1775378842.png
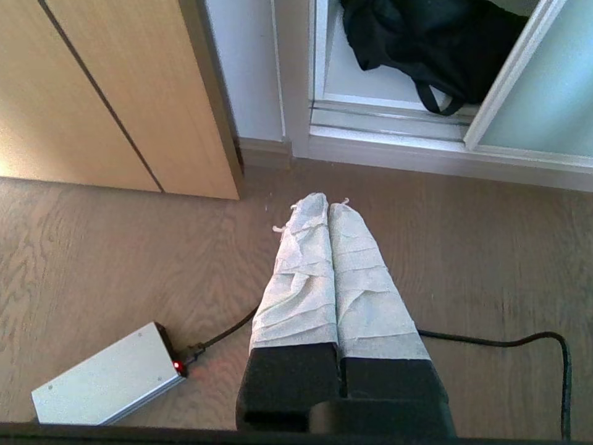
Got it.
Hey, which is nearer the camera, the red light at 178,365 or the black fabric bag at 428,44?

The red light

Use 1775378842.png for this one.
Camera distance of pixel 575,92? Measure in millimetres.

~626 millimetres

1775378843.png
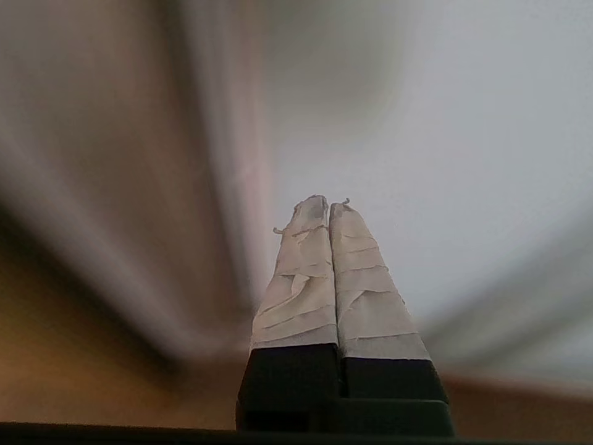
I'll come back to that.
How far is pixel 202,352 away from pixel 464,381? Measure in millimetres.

~567 millimetres

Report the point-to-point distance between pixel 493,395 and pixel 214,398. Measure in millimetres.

~601 millimetres

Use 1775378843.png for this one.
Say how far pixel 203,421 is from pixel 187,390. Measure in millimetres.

~71 millimetres

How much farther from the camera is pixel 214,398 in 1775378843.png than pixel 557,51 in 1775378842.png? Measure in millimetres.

268 millimetres

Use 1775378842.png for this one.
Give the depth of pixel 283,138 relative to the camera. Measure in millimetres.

~797 millimetres

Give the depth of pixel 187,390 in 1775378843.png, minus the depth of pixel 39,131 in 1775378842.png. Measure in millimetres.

187 millimetres

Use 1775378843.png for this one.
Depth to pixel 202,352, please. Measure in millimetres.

~836 millimetres

